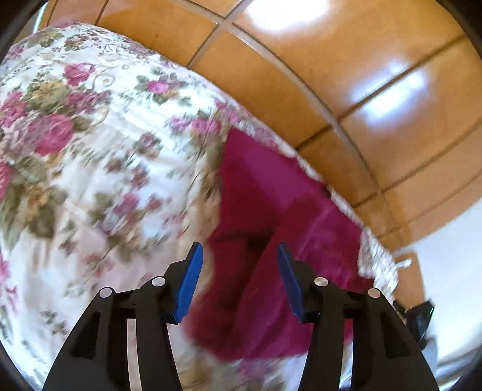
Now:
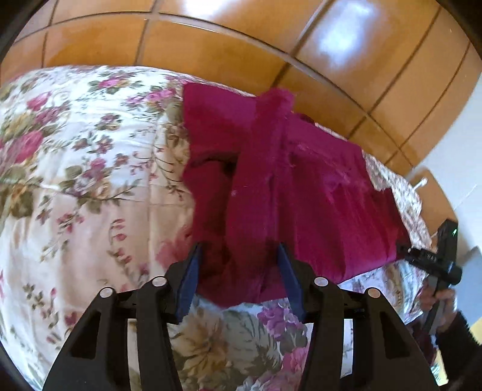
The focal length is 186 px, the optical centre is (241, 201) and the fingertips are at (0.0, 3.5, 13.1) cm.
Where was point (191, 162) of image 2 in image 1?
[219, 232]
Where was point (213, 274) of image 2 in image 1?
[218, 332]
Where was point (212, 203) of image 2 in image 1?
[231, 283]
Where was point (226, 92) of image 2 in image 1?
[269, 151]
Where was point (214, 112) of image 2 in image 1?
[251, 173]
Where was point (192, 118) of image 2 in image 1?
[231, 175]
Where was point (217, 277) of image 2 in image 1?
[220, 335]
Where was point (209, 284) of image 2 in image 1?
[212, 339]
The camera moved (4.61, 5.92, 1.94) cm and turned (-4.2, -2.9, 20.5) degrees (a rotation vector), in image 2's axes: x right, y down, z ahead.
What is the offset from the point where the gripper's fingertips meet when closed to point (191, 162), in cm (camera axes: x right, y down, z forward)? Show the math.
Match in image 1: (219, 232)
Lens distortion: small
With the camera's turn undone = (219, 232) rotated by (4.2, 2.9, -20.5) degrees = (238, 222)
Parallax in y = 222 − 162 = 60 px
Pixels from centre = 222 − 201 = 21 px
Depth = (focal length × move down − pixels from centre × move ahead) ÷ parallax = (186 × 5.92 − 21 × 1.94) ÷ 60 = (1101.12 − 40.74) ÷ 60 = 1060.38 ÷ 60 = 17.7 cm
Right of the camera ≈ -5.0 cm
Down from the camera ≈ -3.9 cm
Offset = (right, down, depth) − fingertips = (-5.0, -3.9, 17.7) − (0.0, 3.5, 13.1) = (-5.0, -7.4, 4.6) cm
Between the fingers? no
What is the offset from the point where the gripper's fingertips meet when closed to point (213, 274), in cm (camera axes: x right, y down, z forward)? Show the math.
Match in image 1: (218, 332)
Lens distortion: too large to triangulate
Estimated depth ≈ 11.4 cm
Right of the camera ≈ -1.8 cm
Down from the camera ≈ 4.8 cm
Offset = (right, down, depth) − fingertips = (-1.8, 4.8, 11.4) − (0.0, 3.5, 13.1) = (-1.8, 1.3, -1.7) cm
Between the fingers? yes
